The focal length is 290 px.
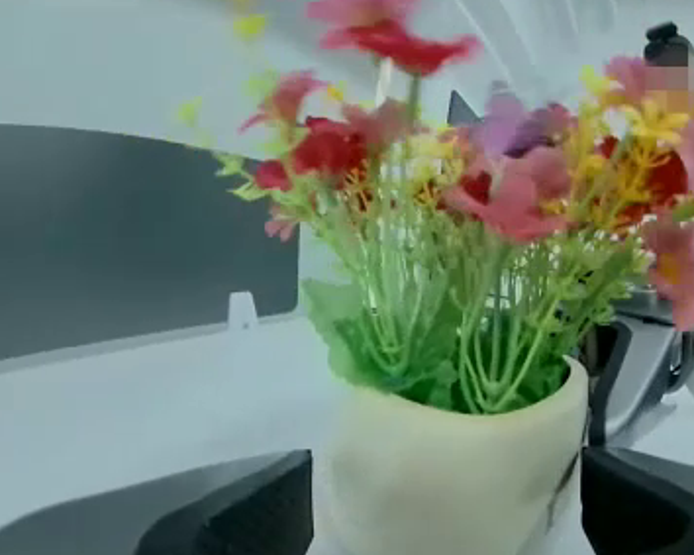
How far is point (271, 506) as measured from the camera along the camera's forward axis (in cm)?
6.0

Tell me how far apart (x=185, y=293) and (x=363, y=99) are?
887 millimetres

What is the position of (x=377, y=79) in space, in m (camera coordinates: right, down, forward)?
(0.068, -0.729, 1.017)

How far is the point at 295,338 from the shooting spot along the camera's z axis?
0.441m

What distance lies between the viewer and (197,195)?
1.382ft

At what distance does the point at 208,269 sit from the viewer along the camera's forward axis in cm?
44.4

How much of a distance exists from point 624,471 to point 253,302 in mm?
507

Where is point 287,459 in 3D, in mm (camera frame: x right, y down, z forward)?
(-18, 46, 72)

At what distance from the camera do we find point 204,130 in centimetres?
68.6

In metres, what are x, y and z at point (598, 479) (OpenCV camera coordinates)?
(0.058, 0.051, 0.044)

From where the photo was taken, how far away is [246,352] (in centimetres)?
37.8

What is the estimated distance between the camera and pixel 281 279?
0.535m

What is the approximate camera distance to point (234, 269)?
0.471 metres

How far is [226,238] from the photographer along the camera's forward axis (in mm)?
459
